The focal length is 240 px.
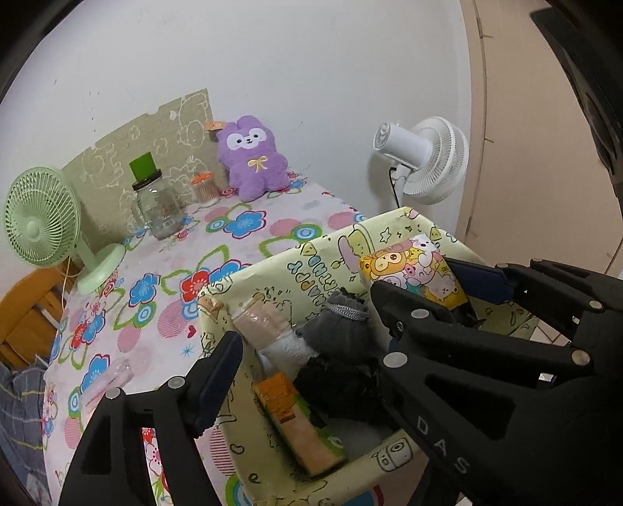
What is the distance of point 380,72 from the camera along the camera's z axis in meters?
0.539

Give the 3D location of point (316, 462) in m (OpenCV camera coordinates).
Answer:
(0.001, 0.105, 0.102)

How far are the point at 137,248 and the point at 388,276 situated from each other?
0.556 m

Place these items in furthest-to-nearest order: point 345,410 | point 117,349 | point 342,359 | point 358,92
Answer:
1. point 358,92
2. point 117,349
3. point 342,359
4. point 345,410

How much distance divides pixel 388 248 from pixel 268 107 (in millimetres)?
571

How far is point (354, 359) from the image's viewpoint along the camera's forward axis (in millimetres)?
168

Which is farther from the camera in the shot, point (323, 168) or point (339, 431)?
point (323, 168)

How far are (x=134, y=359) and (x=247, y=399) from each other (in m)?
0.225

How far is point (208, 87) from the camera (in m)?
0.403

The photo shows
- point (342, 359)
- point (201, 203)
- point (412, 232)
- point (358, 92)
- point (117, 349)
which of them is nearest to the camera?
point (342, 359)

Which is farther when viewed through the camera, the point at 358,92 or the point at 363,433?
the point at 358,92

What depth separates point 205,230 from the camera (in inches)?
16.99

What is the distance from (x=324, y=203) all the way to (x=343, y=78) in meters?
0.446

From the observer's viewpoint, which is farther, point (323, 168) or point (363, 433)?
point (323, 168)

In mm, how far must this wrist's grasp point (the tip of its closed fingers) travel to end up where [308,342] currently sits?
52

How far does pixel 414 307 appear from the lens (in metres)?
0.094

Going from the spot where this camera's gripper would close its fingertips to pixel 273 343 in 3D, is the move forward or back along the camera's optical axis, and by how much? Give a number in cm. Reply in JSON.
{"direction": "forward", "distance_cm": 4.0}

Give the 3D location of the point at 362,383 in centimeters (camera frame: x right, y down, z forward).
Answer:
(3.4, 7.8, 15.4)

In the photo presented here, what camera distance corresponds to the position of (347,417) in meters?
0.151

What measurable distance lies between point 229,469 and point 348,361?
143mm

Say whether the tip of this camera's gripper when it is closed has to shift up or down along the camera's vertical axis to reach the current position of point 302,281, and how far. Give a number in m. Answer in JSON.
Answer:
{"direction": "up", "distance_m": 0.027}

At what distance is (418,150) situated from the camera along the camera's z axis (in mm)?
559

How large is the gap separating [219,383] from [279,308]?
119 mm

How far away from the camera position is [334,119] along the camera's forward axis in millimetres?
598

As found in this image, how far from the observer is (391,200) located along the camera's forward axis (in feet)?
2.912

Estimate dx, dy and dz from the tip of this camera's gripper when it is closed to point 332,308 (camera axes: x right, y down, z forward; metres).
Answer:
(0.014, -0.007, 0.051)

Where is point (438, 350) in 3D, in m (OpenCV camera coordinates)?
(0.039, 0.025, 0.066)
